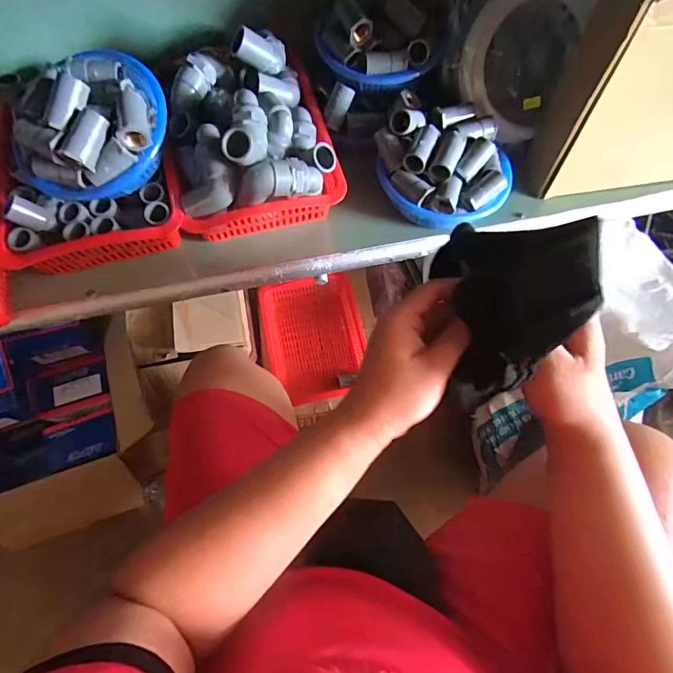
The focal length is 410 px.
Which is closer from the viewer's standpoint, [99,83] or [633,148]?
[99,83]

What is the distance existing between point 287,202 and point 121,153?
177mm

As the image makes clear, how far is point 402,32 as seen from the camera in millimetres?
509

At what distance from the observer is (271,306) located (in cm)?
90.5

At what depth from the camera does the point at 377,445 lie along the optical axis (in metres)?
0.319

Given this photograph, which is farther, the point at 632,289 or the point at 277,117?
the point at 632,289

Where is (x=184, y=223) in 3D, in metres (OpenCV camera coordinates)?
(-0.178, -0.132, 0.474)

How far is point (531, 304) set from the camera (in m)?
0.289

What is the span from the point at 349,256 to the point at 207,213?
0.178 meters

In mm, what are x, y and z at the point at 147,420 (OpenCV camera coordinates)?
(-319, 142, 687)

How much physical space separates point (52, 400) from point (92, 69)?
24.79 inches

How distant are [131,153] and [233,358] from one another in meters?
0.307

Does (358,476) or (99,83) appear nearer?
(358,476)

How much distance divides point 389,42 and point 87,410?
828mm

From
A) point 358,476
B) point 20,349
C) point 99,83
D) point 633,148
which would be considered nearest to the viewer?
point 358,476

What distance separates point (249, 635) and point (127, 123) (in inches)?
18.88

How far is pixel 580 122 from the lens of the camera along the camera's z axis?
18.34 inches

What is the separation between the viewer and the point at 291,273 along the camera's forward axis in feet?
1.692

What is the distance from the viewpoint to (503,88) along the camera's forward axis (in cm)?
55.7

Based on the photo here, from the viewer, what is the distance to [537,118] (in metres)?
0.554

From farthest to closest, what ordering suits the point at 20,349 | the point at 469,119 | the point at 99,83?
1. the point at 20,349
2. the point at 469,119
3. the point at 99,83

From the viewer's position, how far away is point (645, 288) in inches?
31.44

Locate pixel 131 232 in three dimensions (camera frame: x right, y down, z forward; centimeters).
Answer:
(-23.6, -12.0, 46.6)
